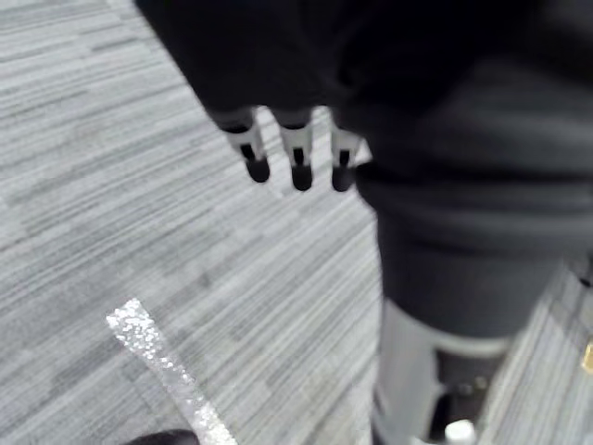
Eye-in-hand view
Quick one: the surface at column 498, row 257 or the surface at column 152, row 40, which is farther out from the camera?
A. the surface at column 152, row 40
B. the surface at column 498, row 257
A. the surface at column 152, row 40
Quick one: the surface at column 539, row 78 or the surface at column 399, row 388, which is farther out from the camera?
A. the surface at column 399, row 388
B. the surface at column 539, row 78
A. the surface at column 399, row 388
Tell me the distance from the viewpoint to the surface at column 404, row 355.
A. 16.4 cm
B. 3.7 cm
C. 34.5 cm
D. 7.8 cm
D. 7.8 cm
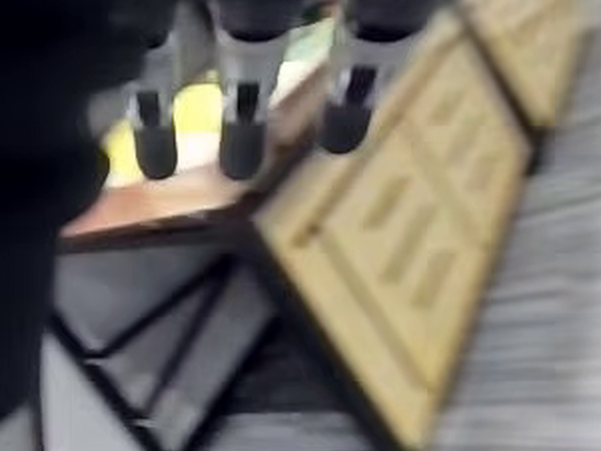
Quick one: the surface at column 106, row 64 or the surface at column 128, row 392, which is farther out from the camera?
A. the surface at column 106, row 64
B. the surface at column 128, row 392
B. the surface at column 128, row 392
Quick one: the surface at column 326, row 296 or the surface at column 482, row 126, which is farther out from the camera?
A. the surface at column 326, row 296
B. the surface at column 482, row 126
B. the surface at column 482, row 126
Tell me the distance from the viewpoint to the surface at column 464, row 132.
A. 60.9 cm
B. 116.6 cm
B. 116.6 cm
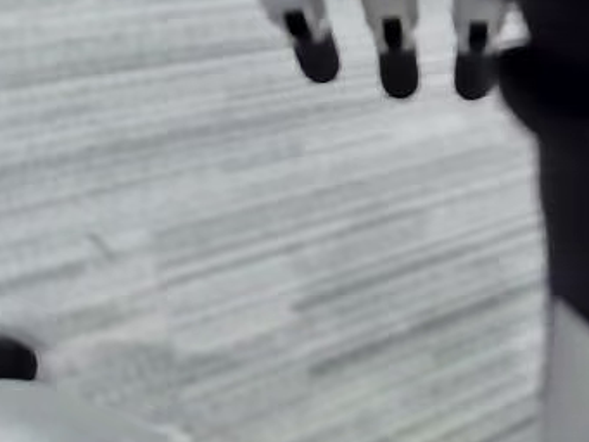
Quick one: the surface at column 406, row 69 or the surface at column 576, row 396, which is farther out from the camera?
A. the surface at column 576, row 396
B. the surface at column 406, row 69
B. the surface at column 406, row 69
Quick one: the surface at column 551, row 278 or the surface at column 59, row 418, which is farther out from the camera?
A. the surface at column 59, row 418
B. the surface at column 551, row 278
A. the surface at column 59, row 418
Tell me the distance from the viewpoint to the surface at column 563, row 156.
A. 6.2 cm
B. 2.8 cm
A. 6.2 cm
